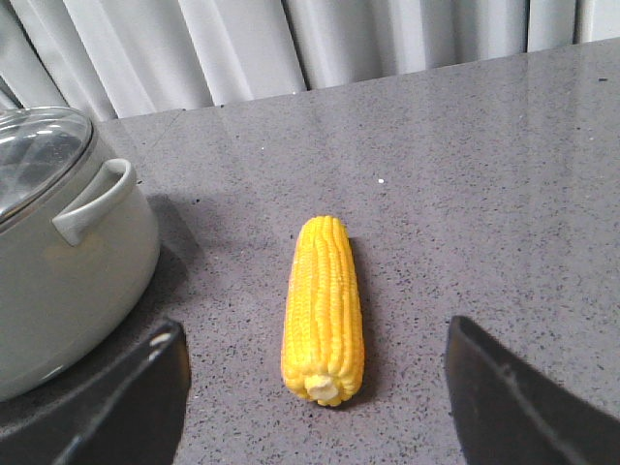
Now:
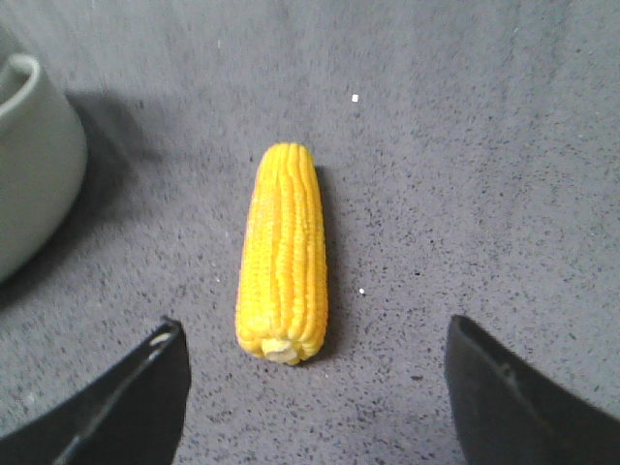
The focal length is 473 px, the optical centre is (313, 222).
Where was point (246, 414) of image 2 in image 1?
[294, 456]
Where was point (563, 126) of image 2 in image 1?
[571, 189]
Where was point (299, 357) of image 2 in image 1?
[340, 397]
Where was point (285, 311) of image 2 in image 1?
[324, 347]
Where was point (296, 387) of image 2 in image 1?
[340, 429]
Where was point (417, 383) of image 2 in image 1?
hidden
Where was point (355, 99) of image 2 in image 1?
[380, 181]
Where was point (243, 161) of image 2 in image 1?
[285, 238]
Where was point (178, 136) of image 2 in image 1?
[229, 222]
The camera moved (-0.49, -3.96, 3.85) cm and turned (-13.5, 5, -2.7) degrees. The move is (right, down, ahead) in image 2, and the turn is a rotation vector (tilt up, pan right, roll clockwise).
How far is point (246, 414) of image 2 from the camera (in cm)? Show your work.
Match in image 1: (294, 456)
Lens distortion: small
Corrected for the turn = (294, 456) rotated by (13.5, -5, 2.7) degrees = (248, 329)
Disparity in y = 329 − 414 = -85 px
Pixels from centre = 329 − 222 = 107 px
Depth = (focal length × move down − pixels from centre × move ahead) / disparity = (473 × (-3.96) − 107 × 3.85) / (-85) = (-1873.08 − 411.95) / (-85) = -2285.03 / (-85) = 26.9 cm
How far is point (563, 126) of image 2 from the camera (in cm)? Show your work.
Match in image 1: (571, 189)
Lens distortion: small
Corrected for the turn = (571, 189) rotated by (13.5, -5, 2.7) degrees = (533, 88)
Disparity in y = 88 − 126 = -38 px
Pixels from centre = 88 − 222 = -134 px
Depth = (focal length × move down − pixels from centre × move ahead) / disparity = (473 × (-3.96) − (-134) × 3.85) / (-38) = (-1873.08 − (-515.9)) / (-38) = -1357.18 / (-38) = 35.7 cm
